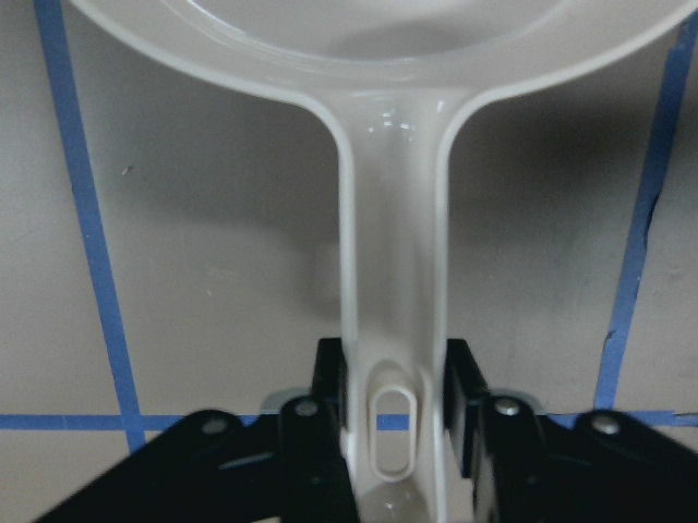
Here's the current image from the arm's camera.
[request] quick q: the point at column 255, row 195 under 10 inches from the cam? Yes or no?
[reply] yes
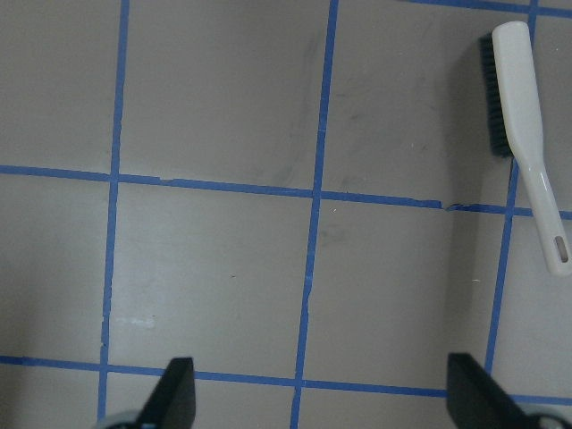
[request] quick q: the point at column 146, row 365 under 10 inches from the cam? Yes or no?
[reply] no
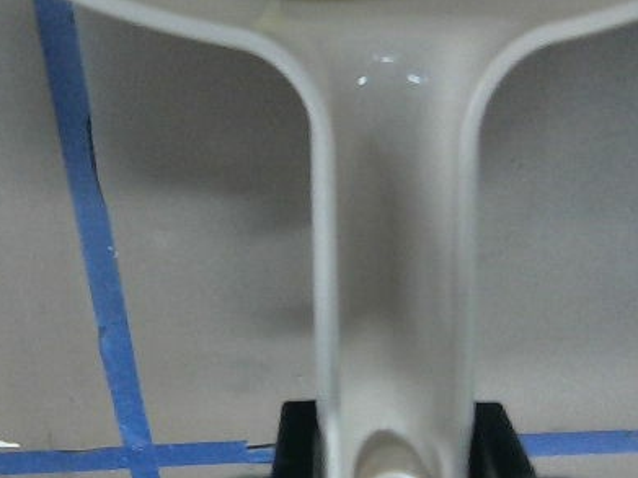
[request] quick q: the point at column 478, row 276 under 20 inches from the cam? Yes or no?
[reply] yes
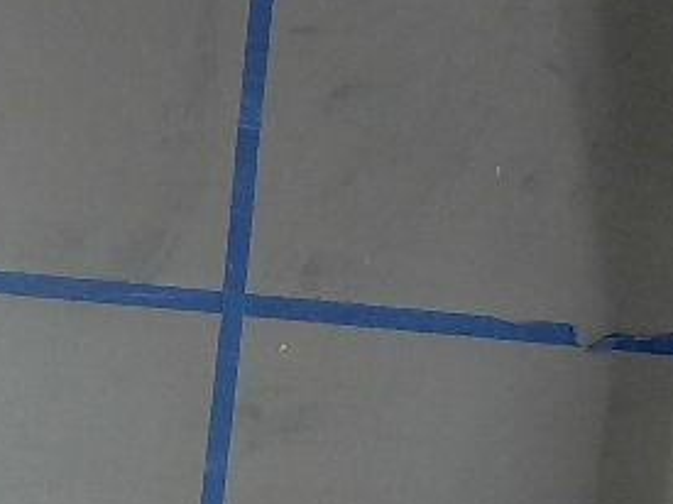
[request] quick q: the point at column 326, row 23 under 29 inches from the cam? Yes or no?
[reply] yes
